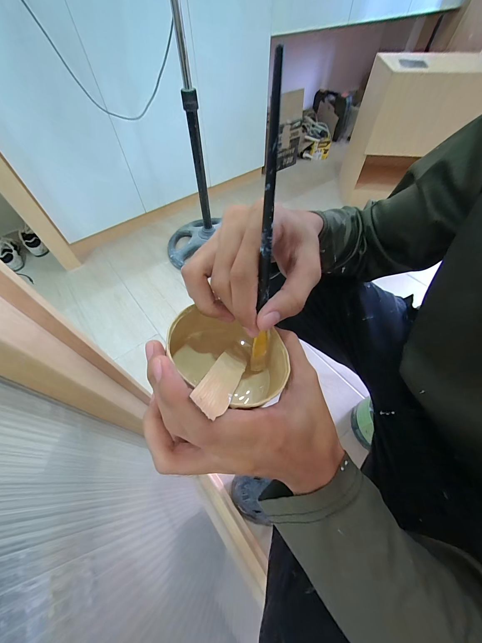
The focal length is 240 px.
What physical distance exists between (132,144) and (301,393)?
43.23 inches

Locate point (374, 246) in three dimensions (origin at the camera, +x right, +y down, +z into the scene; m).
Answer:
(0.195, -0.110, 0.346)

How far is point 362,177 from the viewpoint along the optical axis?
119.6cm

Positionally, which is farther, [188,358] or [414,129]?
[414,129]

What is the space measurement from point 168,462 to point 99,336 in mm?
833

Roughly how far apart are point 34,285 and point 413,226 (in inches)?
51.33

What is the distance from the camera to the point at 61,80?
0.687m

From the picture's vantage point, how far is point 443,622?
15.1 cm

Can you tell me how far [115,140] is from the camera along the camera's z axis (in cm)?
86.2

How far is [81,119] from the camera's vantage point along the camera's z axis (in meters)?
0.785

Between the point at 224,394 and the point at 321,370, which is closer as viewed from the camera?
the point at 224,394

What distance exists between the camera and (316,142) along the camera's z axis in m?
1.469

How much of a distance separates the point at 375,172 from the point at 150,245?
3.912ft

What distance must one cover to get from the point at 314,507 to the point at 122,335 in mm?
846

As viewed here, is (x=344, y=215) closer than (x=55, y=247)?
Yes

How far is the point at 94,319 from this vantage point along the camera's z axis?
88.1 cm

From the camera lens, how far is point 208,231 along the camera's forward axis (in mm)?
1048

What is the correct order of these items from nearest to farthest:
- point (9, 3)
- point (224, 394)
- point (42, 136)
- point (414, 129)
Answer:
point (224, 394) < point (9, 3) < point (42, 136) < point (414, 129)

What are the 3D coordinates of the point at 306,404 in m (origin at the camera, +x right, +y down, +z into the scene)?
(0.046, 0.058, 0.165)

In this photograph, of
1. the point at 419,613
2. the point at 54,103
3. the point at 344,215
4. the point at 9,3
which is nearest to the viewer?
the point at 419,613

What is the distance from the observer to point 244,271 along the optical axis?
0.462 ft

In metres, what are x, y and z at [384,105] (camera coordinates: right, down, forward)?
(0.531, -0.795, 0.874)

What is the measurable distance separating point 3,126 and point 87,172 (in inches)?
9.76
